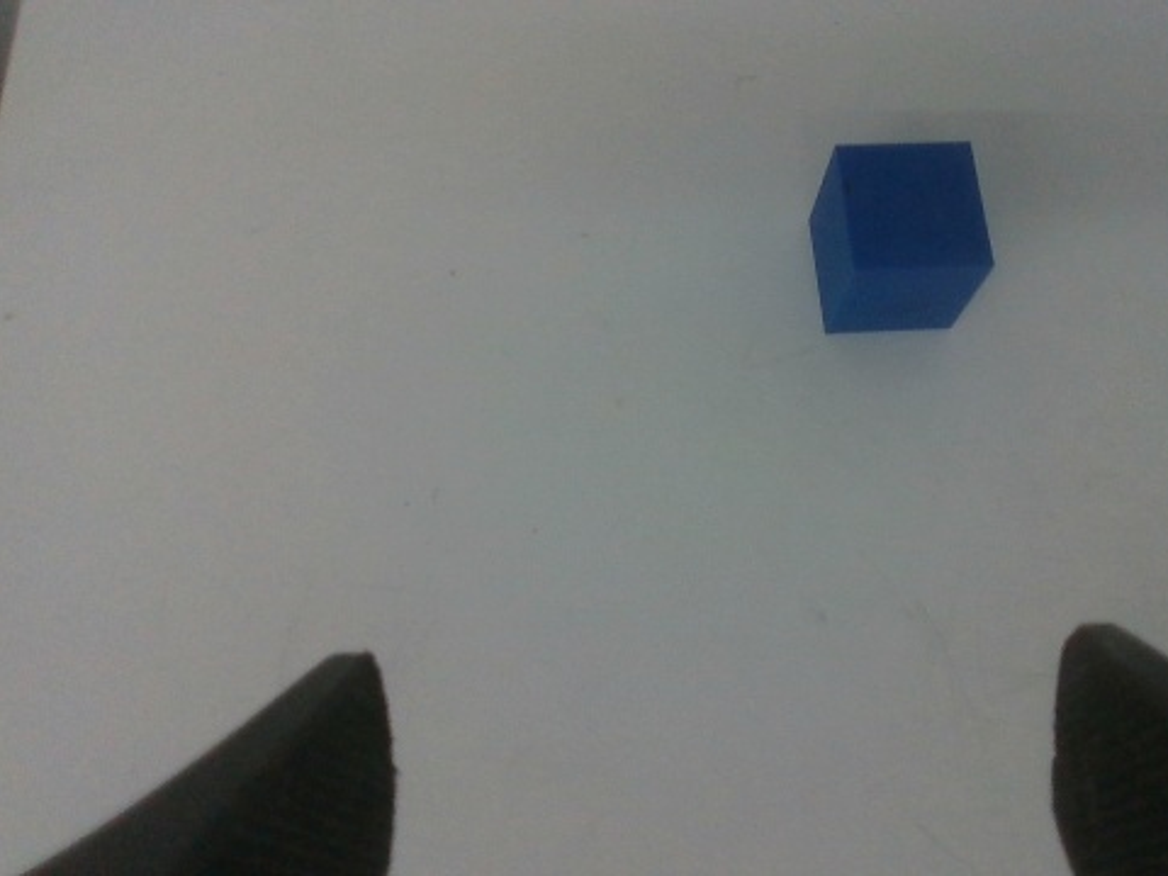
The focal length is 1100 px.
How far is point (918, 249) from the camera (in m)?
0.381
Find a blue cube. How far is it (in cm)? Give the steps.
Location: (901, 239)
Opposite edges: (896, 144), (906, 328)
Size in pixels = √((906 - 896)² + (328 - 144)²) = 184 px
Physical size ≈ 6.7 cm
Distance from the camera = focal length × physical size / size in pixels = 1100 × 6.7 / 184 = 40.1 cm
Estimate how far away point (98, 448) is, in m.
0.388
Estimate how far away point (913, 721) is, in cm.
37.4
